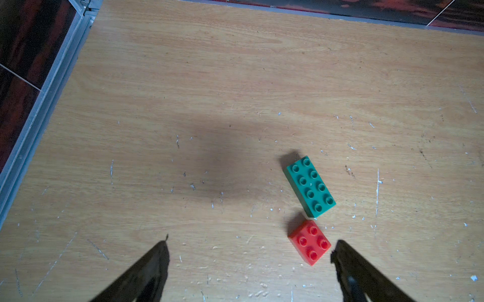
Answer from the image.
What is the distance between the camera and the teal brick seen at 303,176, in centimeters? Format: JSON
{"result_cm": 20.8}
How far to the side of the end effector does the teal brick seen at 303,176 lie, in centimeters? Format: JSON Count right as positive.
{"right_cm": 7.0}
